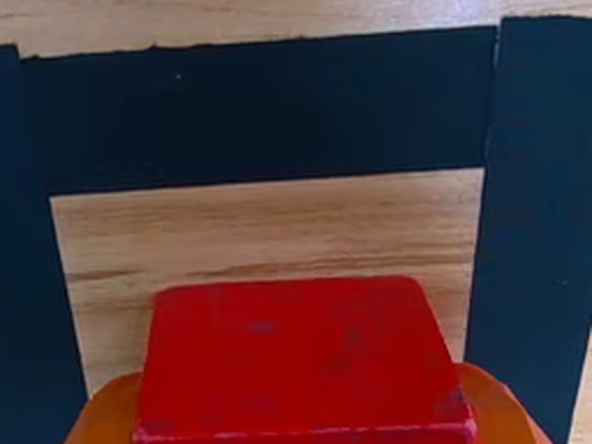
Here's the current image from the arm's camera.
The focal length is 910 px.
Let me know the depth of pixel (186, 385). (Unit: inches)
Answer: 4.5
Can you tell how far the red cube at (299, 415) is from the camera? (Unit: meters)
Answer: 0.108
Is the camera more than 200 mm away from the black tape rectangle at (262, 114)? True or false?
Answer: False.
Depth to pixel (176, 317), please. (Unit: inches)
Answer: 5.1
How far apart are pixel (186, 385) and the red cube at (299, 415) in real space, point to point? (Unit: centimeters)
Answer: 1.6
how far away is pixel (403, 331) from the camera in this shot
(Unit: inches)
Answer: 4.9
